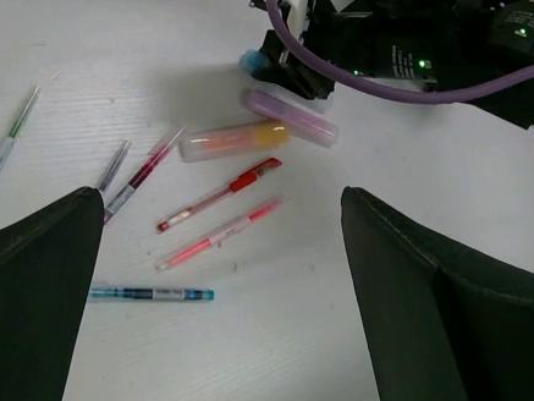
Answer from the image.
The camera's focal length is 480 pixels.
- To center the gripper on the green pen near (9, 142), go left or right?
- Left
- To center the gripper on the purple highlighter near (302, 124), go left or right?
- Right
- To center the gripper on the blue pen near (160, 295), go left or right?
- Left
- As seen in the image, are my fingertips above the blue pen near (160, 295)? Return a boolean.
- True
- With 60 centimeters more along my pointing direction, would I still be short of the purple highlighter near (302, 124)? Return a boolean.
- False
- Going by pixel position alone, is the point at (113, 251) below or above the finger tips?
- Below
